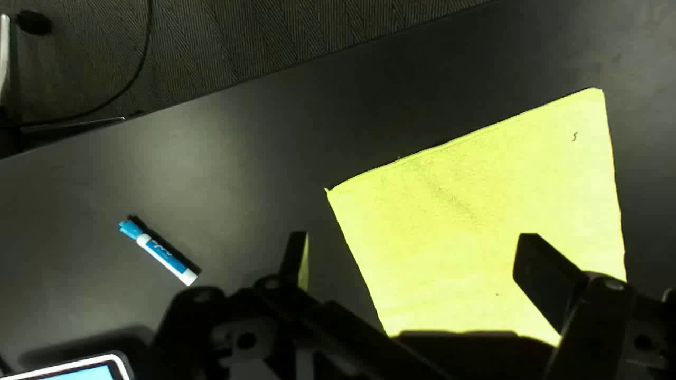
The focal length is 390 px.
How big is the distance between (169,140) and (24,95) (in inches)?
44.00

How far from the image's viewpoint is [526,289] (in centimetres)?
15.0

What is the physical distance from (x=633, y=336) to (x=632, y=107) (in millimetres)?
390

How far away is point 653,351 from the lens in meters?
0.11

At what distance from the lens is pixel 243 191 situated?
49.9cm

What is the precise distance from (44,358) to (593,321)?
868mm

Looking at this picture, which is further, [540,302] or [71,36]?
[71,36]

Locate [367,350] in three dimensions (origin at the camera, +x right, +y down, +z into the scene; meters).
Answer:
(0.006, 0.034, 0.082)

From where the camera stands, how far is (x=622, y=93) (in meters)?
0.40

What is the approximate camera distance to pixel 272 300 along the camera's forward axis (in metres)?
0.11

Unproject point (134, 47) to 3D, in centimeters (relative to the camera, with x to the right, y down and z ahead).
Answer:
(-59.9, -42.2, 113.2)

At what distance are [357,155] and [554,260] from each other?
339mm

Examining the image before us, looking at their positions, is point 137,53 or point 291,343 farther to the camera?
point 137,53

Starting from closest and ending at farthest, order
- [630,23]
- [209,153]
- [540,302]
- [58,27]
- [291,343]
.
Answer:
[291,343], [540,302], [630,23], [209,153], [58,27]

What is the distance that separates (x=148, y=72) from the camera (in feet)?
3.80

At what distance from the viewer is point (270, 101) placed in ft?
1.45

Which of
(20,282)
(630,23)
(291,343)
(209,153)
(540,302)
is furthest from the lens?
(20,282)

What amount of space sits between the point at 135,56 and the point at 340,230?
3.233 feet

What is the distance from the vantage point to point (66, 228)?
1.823ft

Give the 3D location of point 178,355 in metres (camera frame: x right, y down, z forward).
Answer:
(-0.036, 0.036, 0.086)

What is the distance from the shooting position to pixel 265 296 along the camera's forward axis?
110 millimetres

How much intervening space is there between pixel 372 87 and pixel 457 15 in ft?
0.35

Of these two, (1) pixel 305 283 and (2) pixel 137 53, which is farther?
(2) pixel 137 53
